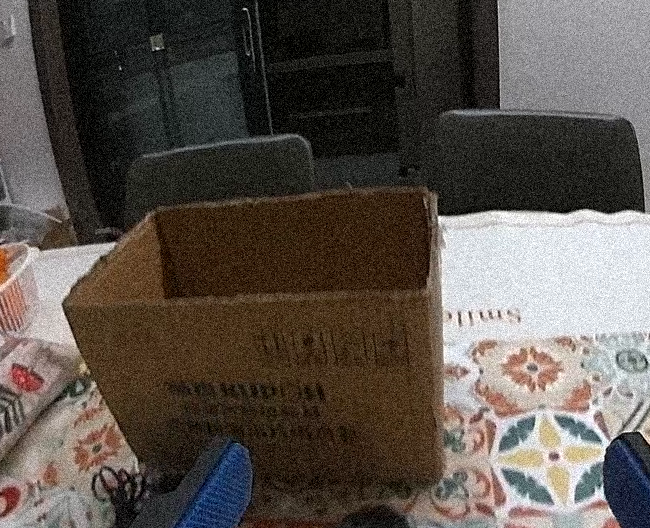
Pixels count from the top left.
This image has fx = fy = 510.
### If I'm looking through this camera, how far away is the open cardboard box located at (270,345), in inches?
10.5

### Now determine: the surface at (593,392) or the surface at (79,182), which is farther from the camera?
surface at (79,182)

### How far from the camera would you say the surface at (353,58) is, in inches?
119.9

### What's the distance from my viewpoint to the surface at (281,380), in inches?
11.0

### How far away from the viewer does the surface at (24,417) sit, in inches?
15.7

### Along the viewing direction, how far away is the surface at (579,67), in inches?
49.7

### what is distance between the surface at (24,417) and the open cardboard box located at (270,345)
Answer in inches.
11.9

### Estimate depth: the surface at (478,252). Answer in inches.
23.2

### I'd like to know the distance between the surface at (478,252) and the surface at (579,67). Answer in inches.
40.6

